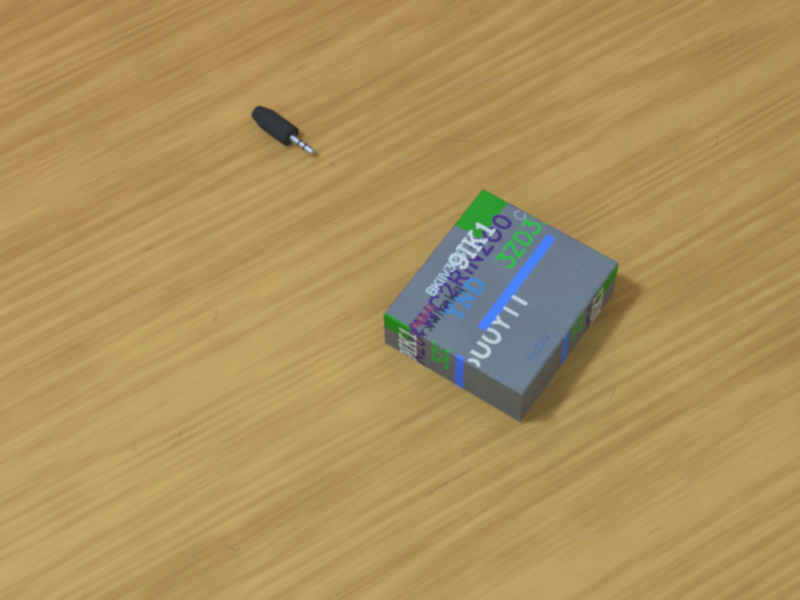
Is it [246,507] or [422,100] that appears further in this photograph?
[422,100]

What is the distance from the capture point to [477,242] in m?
0.773

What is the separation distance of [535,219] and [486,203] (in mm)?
23

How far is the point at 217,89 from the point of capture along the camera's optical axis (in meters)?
0.853

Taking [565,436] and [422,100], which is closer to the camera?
[565,436]

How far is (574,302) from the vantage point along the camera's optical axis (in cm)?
75.7

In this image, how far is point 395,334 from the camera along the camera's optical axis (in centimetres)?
76.5

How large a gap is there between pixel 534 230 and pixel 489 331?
0.181 ft

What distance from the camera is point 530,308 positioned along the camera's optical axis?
2.480 ft

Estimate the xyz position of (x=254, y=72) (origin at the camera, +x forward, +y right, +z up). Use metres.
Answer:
(0.858, -0.071, 0.111)

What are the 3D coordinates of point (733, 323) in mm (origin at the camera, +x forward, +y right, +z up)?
(781, 148, -10)

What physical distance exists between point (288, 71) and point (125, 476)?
22.5 centimetres

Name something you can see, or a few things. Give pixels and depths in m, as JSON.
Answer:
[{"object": "box", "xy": [500, 304], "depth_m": 0.757}]

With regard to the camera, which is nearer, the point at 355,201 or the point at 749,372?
the point at 749,372

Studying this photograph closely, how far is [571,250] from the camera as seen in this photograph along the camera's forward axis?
77.0cm

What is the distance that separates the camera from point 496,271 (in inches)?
30.14

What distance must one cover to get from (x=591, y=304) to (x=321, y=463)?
135 millimetres

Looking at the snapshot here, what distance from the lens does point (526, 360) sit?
0.743 metres
